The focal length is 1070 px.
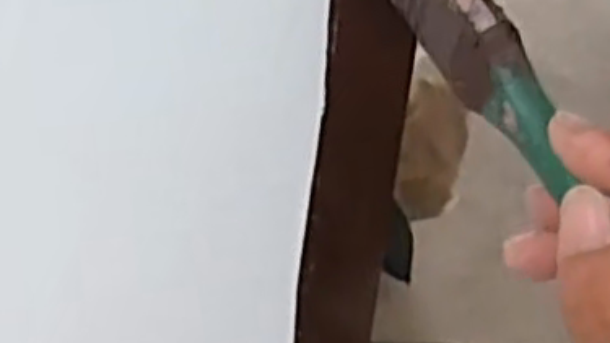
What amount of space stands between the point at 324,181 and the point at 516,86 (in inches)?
4.31

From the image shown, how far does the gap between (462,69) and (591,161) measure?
59 millimetres

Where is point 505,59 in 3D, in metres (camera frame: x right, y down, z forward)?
(0.057, -0.032, 0.300)

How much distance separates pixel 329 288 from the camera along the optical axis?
416mm

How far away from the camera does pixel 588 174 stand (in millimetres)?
273

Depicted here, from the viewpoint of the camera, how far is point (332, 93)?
1.222 ft

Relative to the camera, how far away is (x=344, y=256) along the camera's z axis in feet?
1.348

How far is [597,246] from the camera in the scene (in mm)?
264

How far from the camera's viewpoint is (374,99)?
379 millimetres

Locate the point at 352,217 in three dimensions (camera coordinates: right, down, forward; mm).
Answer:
(18, 17, 404)

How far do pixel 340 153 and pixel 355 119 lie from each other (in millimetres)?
15

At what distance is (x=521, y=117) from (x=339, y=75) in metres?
0.090

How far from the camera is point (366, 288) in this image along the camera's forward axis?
42.2 cm

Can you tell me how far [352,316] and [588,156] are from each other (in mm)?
176

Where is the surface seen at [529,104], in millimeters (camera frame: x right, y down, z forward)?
(63, -19, 297)

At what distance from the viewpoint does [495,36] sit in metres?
0.301

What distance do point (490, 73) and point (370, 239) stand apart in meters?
0.124

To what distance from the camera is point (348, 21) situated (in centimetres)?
36.1
